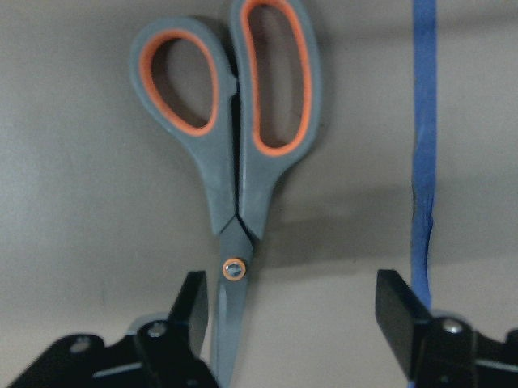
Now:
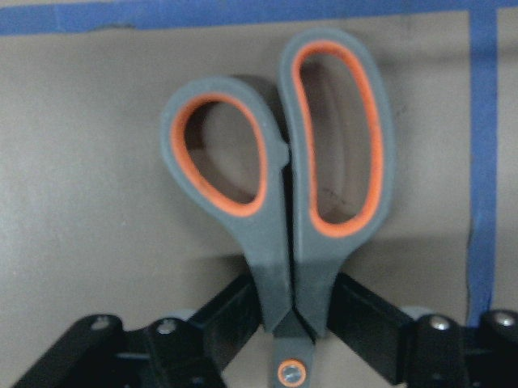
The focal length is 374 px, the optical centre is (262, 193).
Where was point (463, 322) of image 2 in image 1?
[411, 222]
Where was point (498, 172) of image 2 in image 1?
[440, 92]
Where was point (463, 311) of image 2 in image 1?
[410, 212]
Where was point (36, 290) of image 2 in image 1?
[55, 204]
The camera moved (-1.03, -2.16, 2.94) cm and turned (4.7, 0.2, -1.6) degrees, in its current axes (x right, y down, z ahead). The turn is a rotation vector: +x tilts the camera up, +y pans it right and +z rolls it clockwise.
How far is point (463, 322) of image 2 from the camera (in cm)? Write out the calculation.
In image 1: (411, 222)
Lens distortion: small
Corrected for the turn = (411, 222) rotated by (-4.7, -0.2, 1.6) degrees = (410, 257)
Parallax in y = 257 - 322 = -65 px
Pixels from centre = 257 - 193 = 64 px
Depth = (focal length * move down - pixels from centre * move ahead) / parallax = (374 * (-2.16) - 64 * 2.94) / (-65) = (-807.84 - 188.16) / (-65) = -996 / (-65) = 15.3 cm
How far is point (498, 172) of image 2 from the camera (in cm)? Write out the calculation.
In image 1: (440, 92)
Lens distortion: small
Corrected for the turn = (440, 92) rotated by (-4.7, -0.2, 1.6) degrees = (438, 129)
Parallax in x = 438 - 498 = -60 px
Pixels from centre = 438 - 262 = 176 px
Depth = (focal length * move right - pixels from centre * move ahead) / parallax = (374 * (-1.03) - 176 * 2.94) / (-60) = (-385.22 - 517.44) / (-60) = -902.66 / (-60) = 15.0 cm
